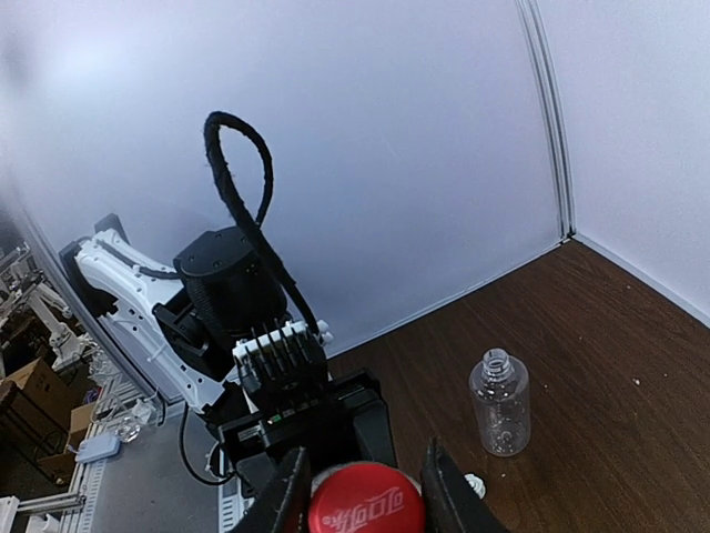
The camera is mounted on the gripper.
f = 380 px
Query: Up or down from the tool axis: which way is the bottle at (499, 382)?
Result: Down.
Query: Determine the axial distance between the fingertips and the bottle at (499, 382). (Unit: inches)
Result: 8.8 in.
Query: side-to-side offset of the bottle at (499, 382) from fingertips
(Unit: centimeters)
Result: Right by 14.4 cm.
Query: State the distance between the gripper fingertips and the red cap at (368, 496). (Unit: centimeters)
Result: 1.3 cm.
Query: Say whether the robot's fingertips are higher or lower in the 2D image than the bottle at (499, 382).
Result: Lower.
